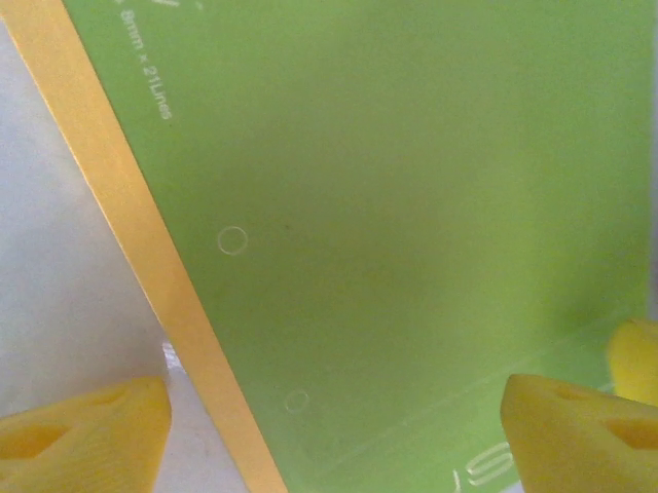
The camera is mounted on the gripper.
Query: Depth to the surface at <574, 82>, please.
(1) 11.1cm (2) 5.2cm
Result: 1
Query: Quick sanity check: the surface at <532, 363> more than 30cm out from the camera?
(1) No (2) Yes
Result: 1
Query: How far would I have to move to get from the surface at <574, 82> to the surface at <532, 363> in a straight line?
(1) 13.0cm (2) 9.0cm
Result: 2
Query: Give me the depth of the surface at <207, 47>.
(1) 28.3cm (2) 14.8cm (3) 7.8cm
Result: 3
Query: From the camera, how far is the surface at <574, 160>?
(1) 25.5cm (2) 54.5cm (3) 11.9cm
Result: 3
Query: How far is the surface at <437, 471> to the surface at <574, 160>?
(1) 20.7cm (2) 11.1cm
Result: 2
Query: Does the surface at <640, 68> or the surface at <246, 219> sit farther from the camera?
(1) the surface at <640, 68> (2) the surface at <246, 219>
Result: 1
